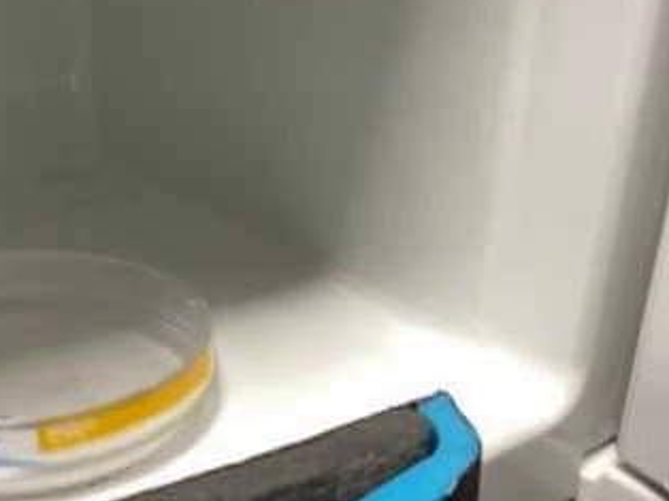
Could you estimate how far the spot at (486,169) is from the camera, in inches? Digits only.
9.8
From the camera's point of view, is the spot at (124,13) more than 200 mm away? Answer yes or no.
Yes.
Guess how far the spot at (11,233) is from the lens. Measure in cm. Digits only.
34.0
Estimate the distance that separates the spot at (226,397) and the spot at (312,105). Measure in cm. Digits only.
10.5
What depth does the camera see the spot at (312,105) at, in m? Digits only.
0.302
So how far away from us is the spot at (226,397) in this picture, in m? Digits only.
0.241
